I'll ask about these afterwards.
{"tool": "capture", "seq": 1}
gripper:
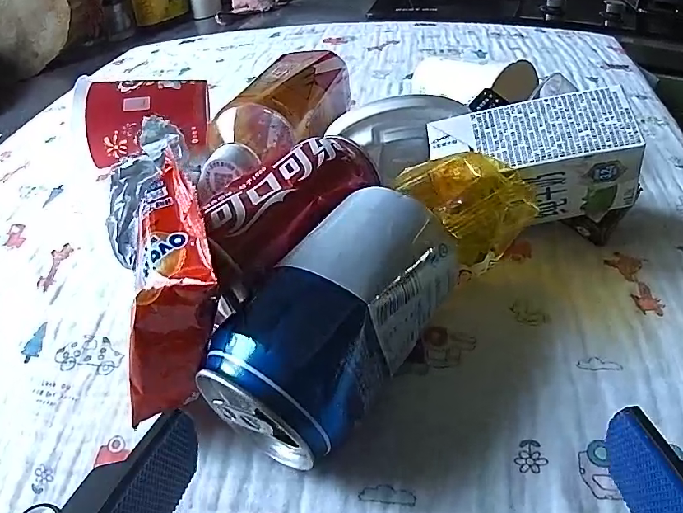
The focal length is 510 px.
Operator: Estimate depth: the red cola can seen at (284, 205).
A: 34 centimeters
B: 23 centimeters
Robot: B
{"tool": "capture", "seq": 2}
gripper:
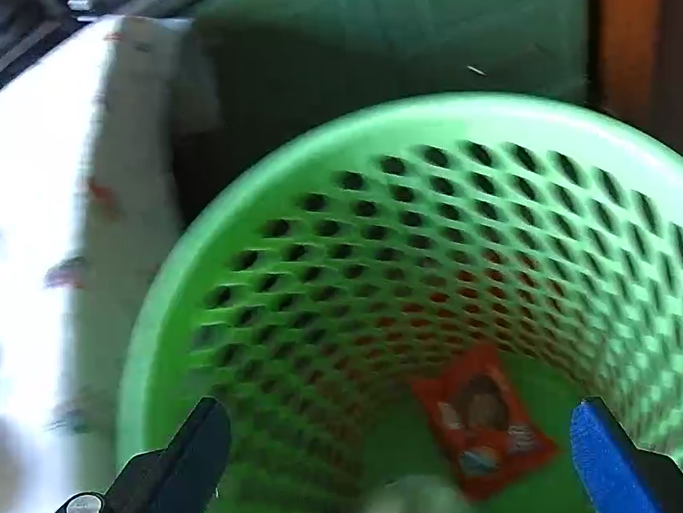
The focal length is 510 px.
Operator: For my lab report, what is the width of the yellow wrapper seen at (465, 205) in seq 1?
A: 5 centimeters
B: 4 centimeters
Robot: A
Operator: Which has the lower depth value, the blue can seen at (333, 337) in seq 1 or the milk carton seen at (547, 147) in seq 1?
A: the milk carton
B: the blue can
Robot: B
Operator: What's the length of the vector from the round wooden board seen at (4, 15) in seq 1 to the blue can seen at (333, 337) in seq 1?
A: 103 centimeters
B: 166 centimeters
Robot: A
